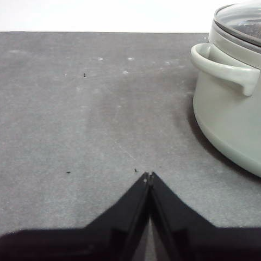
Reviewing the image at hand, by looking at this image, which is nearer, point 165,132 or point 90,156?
point 90,156

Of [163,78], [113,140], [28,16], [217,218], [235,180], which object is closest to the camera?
[217,218]

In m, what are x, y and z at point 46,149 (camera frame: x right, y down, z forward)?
(-0.098, 0.023, 0.298)

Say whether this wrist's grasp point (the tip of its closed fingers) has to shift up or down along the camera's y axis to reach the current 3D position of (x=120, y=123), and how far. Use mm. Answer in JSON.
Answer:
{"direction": "up", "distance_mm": 37}

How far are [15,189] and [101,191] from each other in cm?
8.3

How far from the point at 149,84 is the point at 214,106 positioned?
0.203 meters

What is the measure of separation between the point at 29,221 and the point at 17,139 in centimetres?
12.4

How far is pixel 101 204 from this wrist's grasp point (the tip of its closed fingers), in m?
0.119

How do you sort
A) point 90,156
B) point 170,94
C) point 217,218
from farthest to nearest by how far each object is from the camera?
1. point 170,94
2. point 90,156
3. point 217,218

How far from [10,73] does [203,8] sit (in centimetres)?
52.7

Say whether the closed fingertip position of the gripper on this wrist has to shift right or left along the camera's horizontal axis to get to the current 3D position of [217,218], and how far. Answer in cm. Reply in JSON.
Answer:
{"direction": "right", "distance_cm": 7.0}

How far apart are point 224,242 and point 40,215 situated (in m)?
0.210

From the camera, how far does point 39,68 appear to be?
485mm

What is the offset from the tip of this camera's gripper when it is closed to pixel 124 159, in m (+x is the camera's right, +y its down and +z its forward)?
(-0.017, 0.007, 0.152)

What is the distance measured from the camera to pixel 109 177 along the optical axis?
263 mm

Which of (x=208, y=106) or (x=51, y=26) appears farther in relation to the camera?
(x=51, y=26)

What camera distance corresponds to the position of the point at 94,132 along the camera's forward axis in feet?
1.069

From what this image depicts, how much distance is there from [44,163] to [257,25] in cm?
32.0

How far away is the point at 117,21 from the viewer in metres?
0.685

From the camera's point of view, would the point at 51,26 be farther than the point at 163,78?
Yes

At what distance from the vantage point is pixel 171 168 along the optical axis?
0.899ft

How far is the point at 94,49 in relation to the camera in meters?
0.572

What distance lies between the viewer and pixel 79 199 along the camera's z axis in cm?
24.2

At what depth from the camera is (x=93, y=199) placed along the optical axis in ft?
0.790

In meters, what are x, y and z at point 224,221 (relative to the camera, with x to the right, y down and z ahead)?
(0.086, 0.083, 0.221)

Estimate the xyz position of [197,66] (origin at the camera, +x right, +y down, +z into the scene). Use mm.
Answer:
(60, -57, 217)

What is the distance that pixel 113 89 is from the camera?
0.422 m
